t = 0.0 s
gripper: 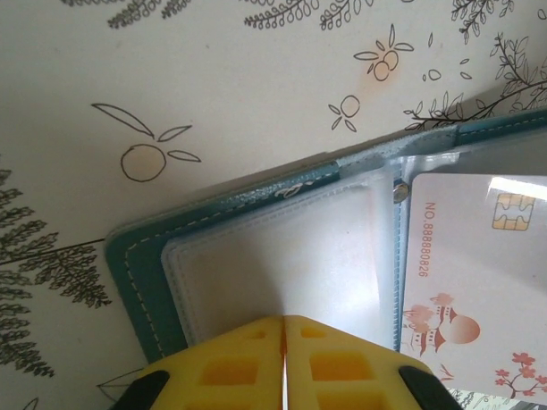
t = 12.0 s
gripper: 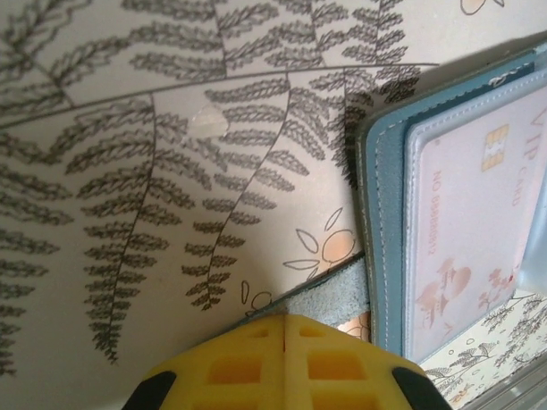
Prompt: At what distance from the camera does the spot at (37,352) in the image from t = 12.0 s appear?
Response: 6.6 centimeters.

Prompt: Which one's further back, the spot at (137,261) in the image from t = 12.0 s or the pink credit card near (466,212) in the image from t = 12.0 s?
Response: The pink credit card near (466,212) in the image from t = 12.0 s, I'd say.

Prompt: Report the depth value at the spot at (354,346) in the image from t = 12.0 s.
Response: About 7.1 centimeters.

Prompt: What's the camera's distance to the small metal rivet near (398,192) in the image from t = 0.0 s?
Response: That's 10.3 centimeters.

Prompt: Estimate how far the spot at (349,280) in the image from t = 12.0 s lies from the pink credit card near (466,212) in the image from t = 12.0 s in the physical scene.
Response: Looks like 3.9 centimeters.

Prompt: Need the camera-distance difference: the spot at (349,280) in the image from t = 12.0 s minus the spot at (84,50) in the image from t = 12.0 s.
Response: 5.0 centimeters.

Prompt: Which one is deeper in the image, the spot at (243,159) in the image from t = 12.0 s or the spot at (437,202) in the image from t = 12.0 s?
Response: I'd go with the spot at (437,202) in the image from t = 12.0 s.

